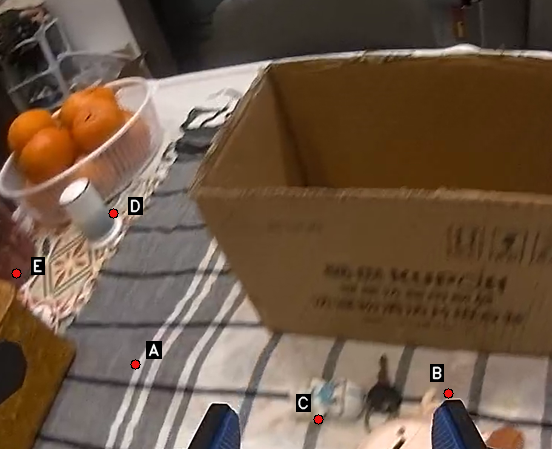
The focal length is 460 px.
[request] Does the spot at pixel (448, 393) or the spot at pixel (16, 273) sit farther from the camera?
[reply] The spot at pixel (16, 273)
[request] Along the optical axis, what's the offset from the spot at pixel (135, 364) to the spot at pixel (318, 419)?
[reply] -8.8 centimeters
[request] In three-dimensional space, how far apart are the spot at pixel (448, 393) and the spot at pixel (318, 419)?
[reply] 8.7 centimeters
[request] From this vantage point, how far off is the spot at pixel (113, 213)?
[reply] 53.8 centimeters
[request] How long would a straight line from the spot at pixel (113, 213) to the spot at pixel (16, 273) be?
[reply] 14.6 centimeters
